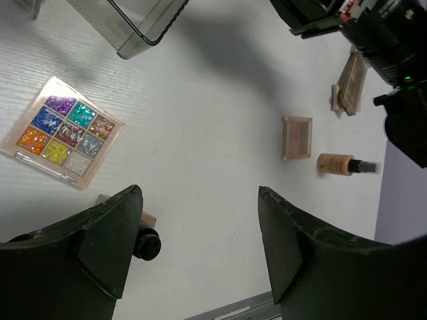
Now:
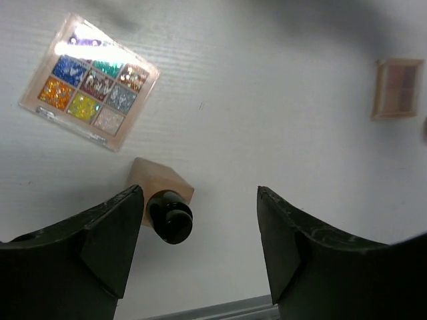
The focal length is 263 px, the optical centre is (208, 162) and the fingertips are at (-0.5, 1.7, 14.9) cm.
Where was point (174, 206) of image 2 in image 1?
[145, 232]
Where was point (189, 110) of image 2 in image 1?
[145, 154]
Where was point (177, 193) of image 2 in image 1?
[144, 222]
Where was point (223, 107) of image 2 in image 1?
[172, 151]
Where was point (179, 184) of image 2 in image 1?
[145, 215]
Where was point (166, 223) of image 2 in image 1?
[141, 244]
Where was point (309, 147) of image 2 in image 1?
[238, 181]
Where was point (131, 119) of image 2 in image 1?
[98, 162]
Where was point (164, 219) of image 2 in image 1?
[139, 241]
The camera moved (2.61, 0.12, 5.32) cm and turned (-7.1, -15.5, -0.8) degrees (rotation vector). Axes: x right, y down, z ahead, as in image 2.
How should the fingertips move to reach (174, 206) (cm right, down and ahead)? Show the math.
Match in image 1: (145, 232)
Lens distortion: small
With the camera's turn undone = (145, 232) rotated by (7.1, 15.5, 0.8) degrees = (217, 196)
Shift in x = 217 − 174 = 43 px
Pixels from centre = 217 − 208 = 9 px
Depth = (focal length × move right − pixels from centre × move ahead) / shift = (263 × 2.61 − 9 × 5.32) / 43 = (686.43 − 47.88) / 43 = 638.55 / 43 = 14.8 cm
Right of the camera = (x − centre x) × depth / focal length = (174 − 208) × 14.8 / 263 = -1.9 cm
Down from the camera = (y − centre y) × depth / focal length = (206 − 162) × 14.8 / 263 = 2.5 cm
From the fingertips = (right, down, depth) − fingertips = (-1.9, 2.5, 14.8) − (-0.5, 1.7, 14.9) = (-1.4, 0.8, -0.1) cm
Would the fingertips close on that exact spot? yes
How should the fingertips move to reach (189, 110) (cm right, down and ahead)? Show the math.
Match in image 1: (145, 154)
Lens distortion: small
With the camera's turn undone = (145, 154) rotated by (7.1, 15.5, 0.8) degrees = (217, 121)
Shift in x = 217 − 189 = 28 px
Pixels from centre = 217 − 208 = 9 px
Depth = (focal length × move right − pixels from centre × move ahead) / shift = (263 × 2.61 − 9 × 5.32) / 28 = (686.43 − 47.88) / 28 = 638.55 / 28 = 22.8 cm
Right of the camera = (x − centre x) × depth / focal length = (189 − 208) × 22.8 / 263 = -1.6 cm
Down from the camera = (y − centre y) × depth / focal length = (110 − 162) × 22.8 / 263 = -4.5 cm
From the fingertips = (right, down, depth) − fingertips = (-1.6, -4.5, 22.8) − (-0.5, 1.7, 14.9) = (-1.1, -6.2, 7.9) cm
Would the fingertips close on that exact spot? no
